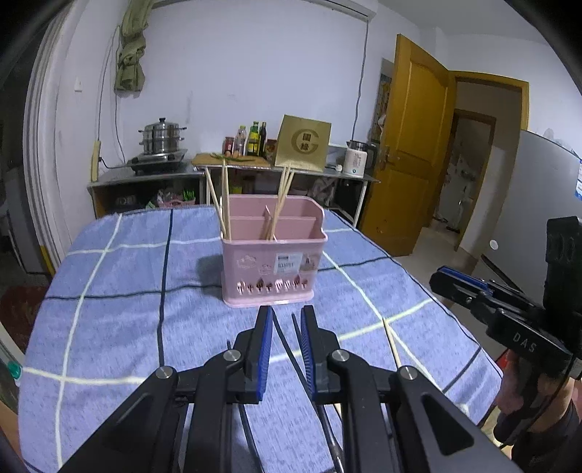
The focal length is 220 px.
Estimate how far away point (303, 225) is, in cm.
33.7
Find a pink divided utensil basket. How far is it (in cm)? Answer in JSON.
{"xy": [263, 271], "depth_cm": 30.7}
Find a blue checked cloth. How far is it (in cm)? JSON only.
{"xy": [118, 314], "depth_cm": 25.2}
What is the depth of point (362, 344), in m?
0.288
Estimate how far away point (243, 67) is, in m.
1.134
